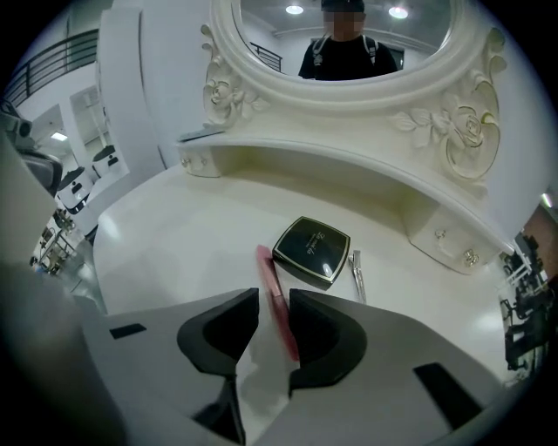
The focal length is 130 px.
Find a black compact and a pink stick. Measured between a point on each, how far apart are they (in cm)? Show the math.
Black compact: pixel (311, 252), depth ≈ 12.2 cm
Pink stick: pixel (272, 293), depth ≈ 11.2 cm
Difference in the image plane ≈ 5.2 cm
Depth difference = 12.2 − 11.2 = 1.0 cm
Distance = √(difference in the image plane² + depth difference²) = √(5.2² + 1.0²) = 5.3 cm
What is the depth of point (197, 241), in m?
0.15
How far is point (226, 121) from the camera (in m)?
0.29
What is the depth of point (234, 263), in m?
0.14
